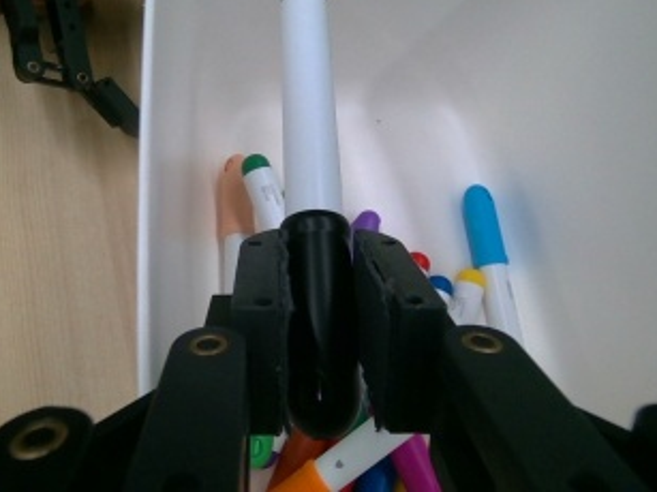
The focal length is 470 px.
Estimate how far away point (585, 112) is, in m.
0.206
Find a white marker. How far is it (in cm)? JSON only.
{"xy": [313, 189], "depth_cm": 10.3}
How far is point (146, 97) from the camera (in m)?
0.104
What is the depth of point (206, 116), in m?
0.237
